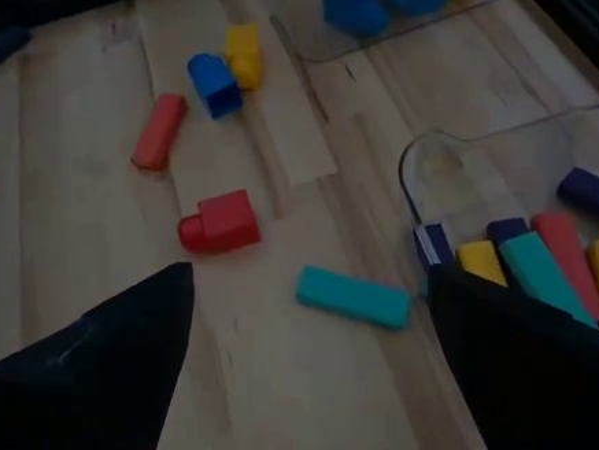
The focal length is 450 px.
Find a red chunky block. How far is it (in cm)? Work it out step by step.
Position in the image: (221, 221)
Opposite edges: (179, 235), (255, 214)
Apparent span = √((255 − 179)² + (235 − 214)²) = 79 px
Actual span ≈ 5.8 cm
Distance from the camera = focal length × actual span ÷ apparent span = 450 × 5.8 ÷ 79 = 33.0 cm
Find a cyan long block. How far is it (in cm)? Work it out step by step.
Position in the image: (351, 297)
Opposite edges: (298, 283), (410, 312)
Apparent span = √((410 − 298)² + (312 − 283)²) = 116 px
Actual span ≈ 7.8 cm
Distance from the camera = focal length × actual span ÷ apparent span = 450 × 7.8 ÷ 116 = 30.3 cm
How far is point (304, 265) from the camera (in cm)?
32.1
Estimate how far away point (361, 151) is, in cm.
37.8
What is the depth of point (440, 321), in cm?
10.0
